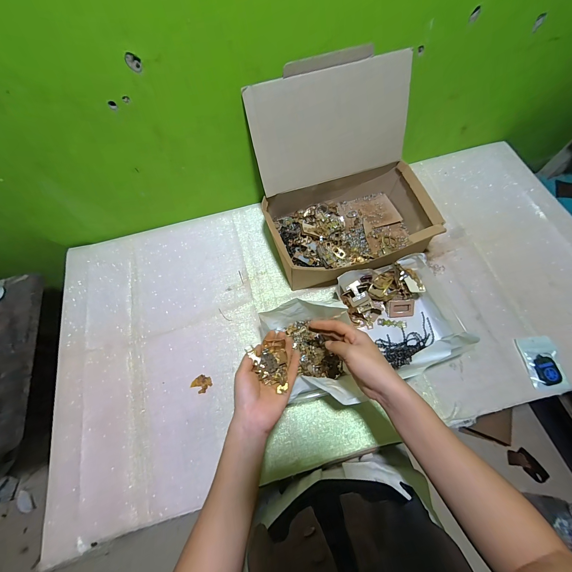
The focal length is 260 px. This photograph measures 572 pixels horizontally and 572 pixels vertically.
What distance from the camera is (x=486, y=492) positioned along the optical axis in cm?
26.6

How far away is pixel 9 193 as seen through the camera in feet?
1.614

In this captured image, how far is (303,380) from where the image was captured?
0.418 metres

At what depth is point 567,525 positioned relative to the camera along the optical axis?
2.583ft

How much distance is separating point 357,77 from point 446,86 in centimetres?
23.6

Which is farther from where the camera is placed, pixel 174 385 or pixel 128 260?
pixel 128 260

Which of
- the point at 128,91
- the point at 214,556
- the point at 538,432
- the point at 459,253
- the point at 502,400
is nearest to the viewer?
the point at 214,556

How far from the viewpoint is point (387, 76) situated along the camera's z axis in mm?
464

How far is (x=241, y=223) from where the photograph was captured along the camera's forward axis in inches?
25.86

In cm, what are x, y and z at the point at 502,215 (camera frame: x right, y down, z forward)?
(51.7, -16.9, 62.0)

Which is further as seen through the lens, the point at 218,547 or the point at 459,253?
the point at 459,253

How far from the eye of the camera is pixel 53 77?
14.42 inches

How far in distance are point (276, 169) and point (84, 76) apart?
1.045 feet

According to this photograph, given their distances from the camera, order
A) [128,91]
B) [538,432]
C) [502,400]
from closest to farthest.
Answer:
[128,91]
[502,400]
[538,432]

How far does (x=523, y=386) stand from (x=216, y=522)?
553 millimetres

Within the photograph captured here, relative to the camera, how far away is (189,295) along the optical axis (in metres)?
0.590

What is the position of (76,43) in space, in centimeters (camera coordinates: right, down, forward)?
(-27.8, -32.1, 34.4)

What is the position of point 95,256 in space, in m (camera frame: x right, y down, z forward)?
(-0.462, -0.073, 0.630)

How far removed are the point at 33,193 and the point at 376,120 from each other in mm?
693

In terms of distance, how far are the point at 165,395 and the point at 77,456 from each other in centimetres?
17.2

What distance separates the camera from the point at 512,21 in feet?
1.538

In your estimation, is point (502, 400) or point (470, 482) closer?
point (470, 482)

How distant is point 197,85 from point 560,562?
2.355 ft
